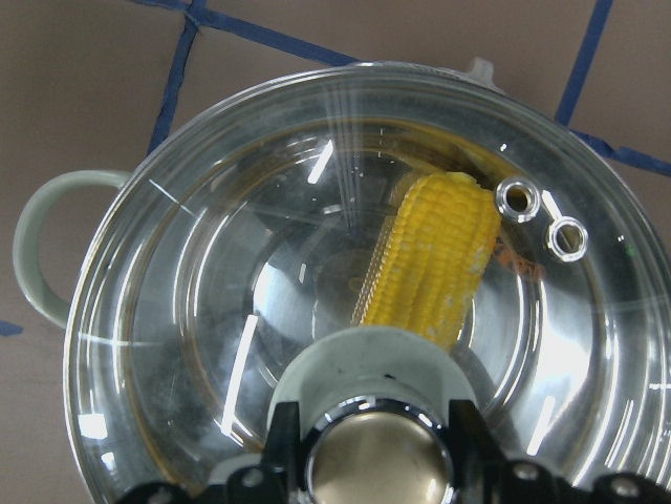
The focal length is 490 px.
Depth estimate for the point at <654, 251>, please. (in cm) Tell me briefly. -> In camera coordinates, the point at <654, 251> has a depth of 19 centimetres.
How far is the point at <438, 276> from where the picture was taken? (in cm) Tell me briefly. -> The point at <438, 276> is at a depth of 23 centimetres.
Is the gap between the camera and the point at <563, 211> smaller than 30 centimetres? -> Yes
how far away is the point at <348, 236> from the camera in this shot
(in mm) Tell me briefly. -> The distance between the lens and the point at <348, 236> is 286 millimetres.
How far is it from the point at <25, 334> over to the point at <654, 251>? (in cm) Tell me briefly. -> The point at <654, 251> lies at a distance from the point at <25, 334> of about 37 centimetres.
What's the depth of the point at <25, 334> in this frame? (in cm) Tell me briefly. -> Along the camera's viewing axis, the point at <25, 334> is 34 centimetres out.
